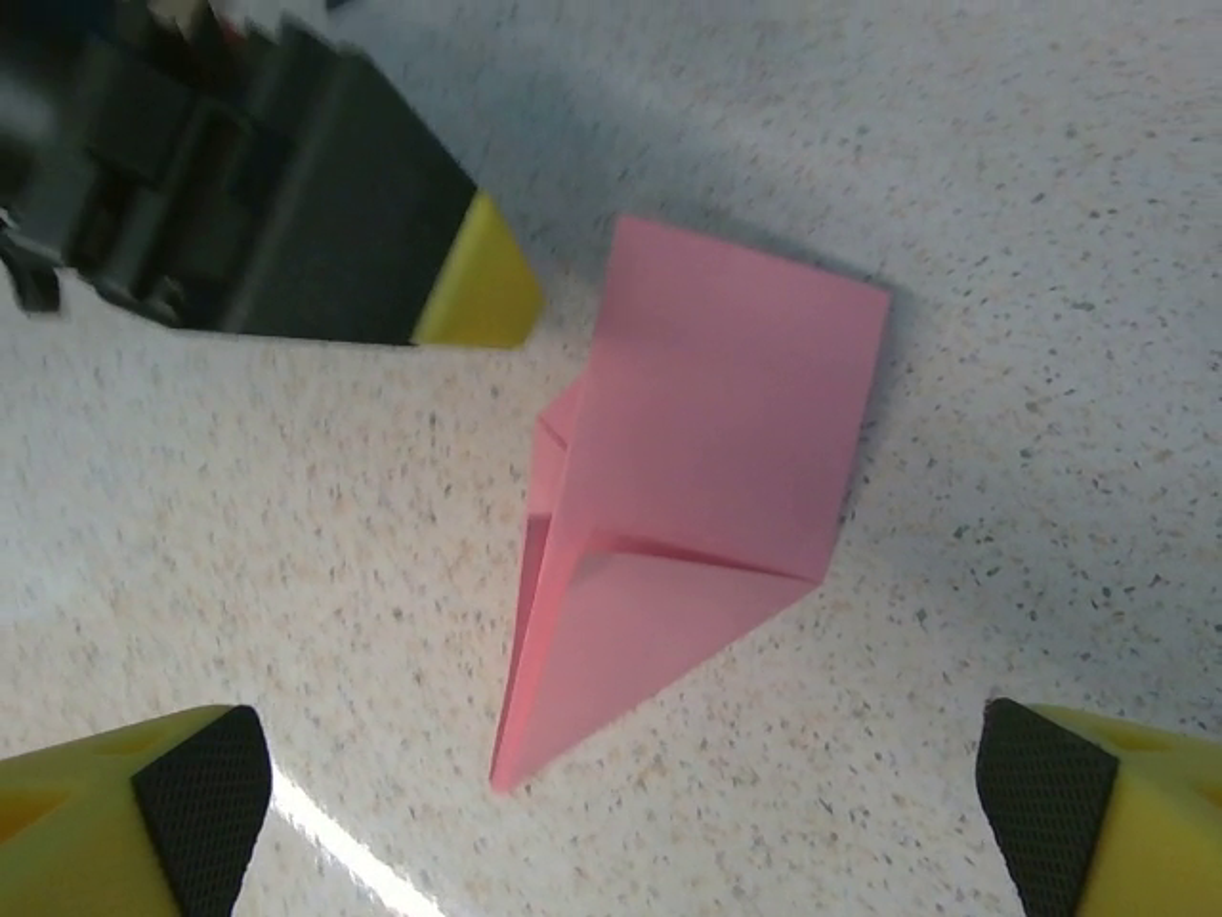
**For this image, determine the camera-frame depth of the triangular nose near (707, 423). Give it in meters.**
0.240 meters

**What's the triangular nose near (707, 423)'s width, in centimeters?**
10.9 centimeters

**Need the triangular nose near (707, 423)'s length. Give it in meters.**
0.155 meters

